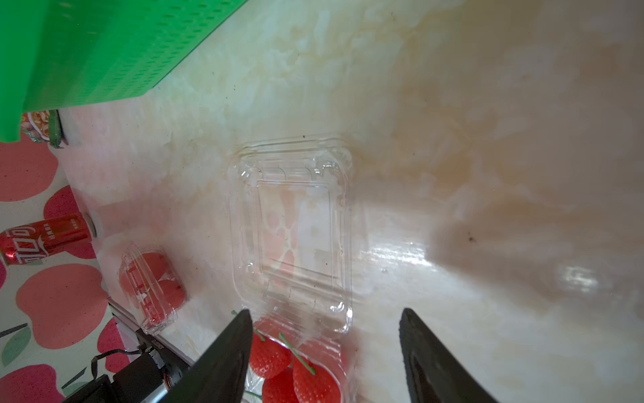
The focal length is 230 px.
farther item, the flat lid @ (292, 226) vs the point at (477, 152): flat lid @ (292, 226)
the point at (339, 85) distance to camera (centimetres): 12.0
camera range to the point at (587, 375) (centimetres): 9.4
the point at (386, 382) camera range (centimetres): 15.0
